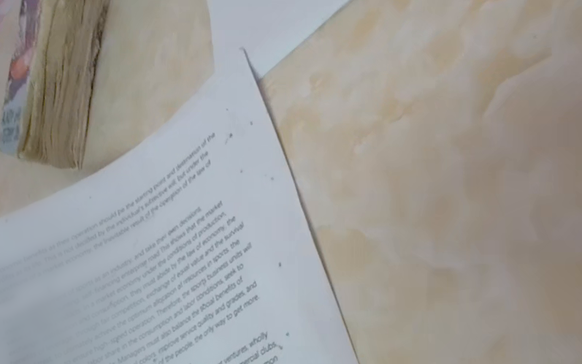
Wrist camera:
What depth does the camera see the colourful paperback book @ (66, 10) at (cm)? ~37.2cm.
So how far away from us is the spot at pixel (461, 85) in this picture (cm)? ~16.8cm.
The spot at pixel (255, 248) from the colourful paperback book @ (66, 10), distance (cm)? ~23.5cm.
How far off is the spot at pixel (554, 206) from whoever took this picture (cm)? ~13.6cm.
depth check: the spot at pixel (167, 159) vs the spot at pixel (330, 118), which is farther The spot at pixel (167, 159).
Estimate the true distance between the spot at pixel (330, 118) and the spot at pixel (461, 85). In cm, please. ~5.9cm.
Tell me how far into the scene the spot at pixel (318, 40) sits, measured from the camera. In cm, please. ~22.4cm.
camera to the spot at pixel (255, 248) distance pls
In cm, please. ~22.8cm.
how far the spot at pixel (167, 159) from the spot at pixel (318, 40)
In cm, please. ~11.8cm.
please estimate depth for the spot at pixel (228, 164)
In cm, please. ~25.5cm.
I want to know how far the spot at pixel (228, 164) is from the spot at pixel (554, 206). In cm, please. ~16.0cm.
